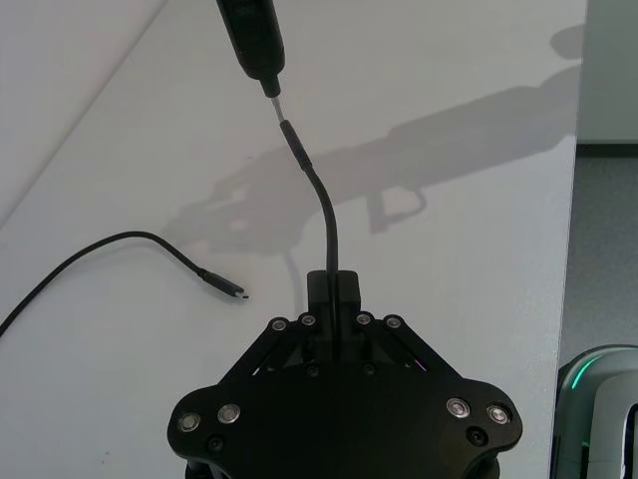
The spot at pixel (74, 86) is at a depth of 44.6 cm.
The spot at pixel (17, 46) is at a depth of 38.7 cm.
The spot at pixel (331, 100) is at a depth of 34.9 cm.
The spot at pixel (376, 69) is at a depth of 36.4 cm.
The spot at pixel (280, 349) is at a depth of 14.2 cm.
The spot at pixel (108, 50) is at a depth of 49.3 cm.
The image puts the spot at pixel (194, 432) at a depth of 9.9 cm.
